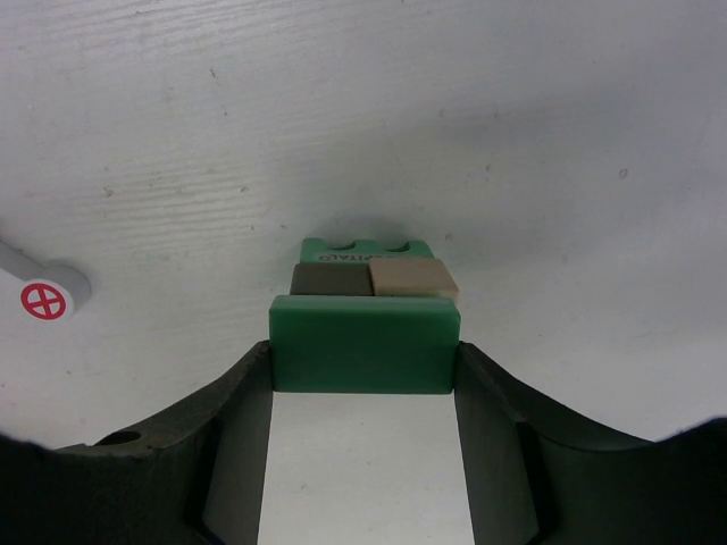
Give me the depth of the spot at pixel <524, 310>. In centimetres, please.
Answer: about 23.5 centimetres
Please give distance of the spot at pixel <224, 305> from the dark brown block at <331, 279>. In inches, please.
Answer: about 3.2 inches
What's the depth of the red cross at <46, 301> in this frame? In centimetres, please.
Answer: about 19.0 centimetres
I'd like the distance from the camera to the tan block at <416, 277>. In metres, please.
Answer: about 0.162 metres
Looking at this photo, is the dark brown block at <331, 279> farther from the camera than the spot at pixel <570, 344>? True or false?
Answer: false
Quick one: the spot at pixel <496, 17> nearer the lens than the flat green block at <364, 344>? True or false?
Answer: false
